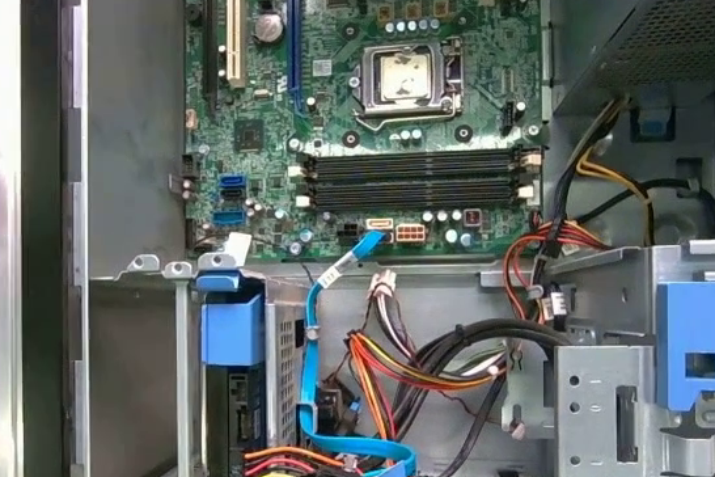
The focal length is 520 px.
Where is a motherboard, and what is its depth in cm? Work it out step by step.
Pixel: (354, 108)
Opposite edges: (186, 121), (542, 121)
Size in pixels = 542 - 186 = 356 px
Physical size ≈ 24.6 cm
Distance from the camera = focal length * physical size / size in pixels = 520 * 24.6 / 356 = 35.9 cm
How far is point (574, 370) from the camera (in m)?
0.198
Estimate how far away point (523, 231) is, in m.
0.342
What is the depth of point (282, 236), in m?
0.367
